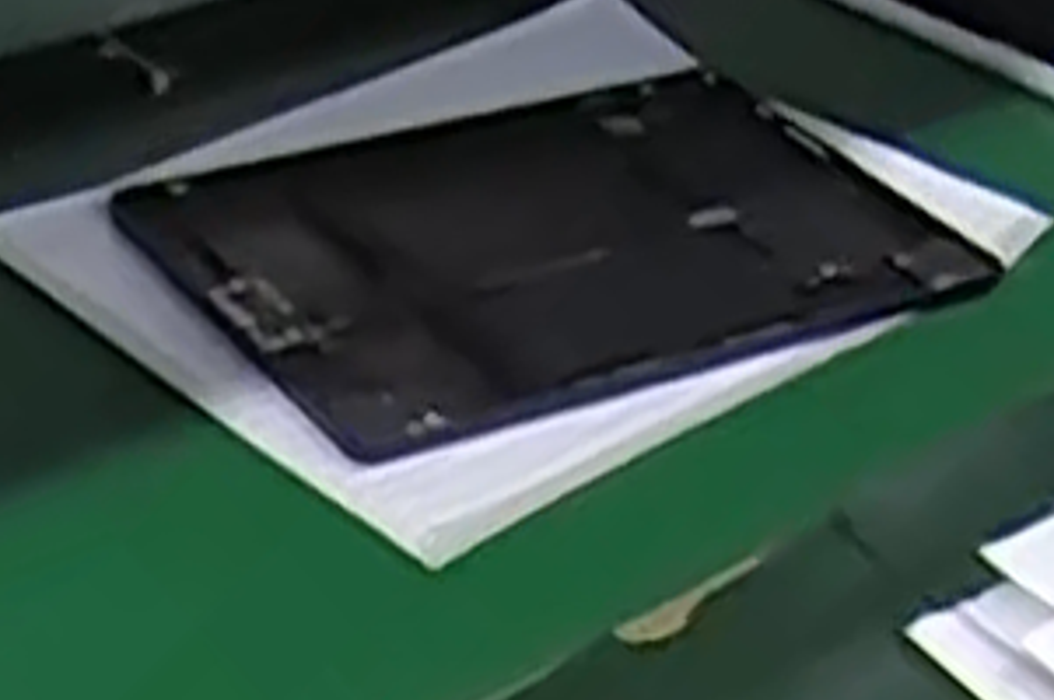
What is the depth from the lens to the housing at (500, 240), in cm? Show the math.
Edges: (112, 208), (999, 277)
Physical size across the line of sight ≈ 27.9 cm
Size in pixels = √((999 − 112)² + (277 − 208)²) = 890 px
Focal length ≈ 2300 px
Depth = focal length × physical size / size in pixels = 2300 × 27.9 / 890 = 72.1 cm
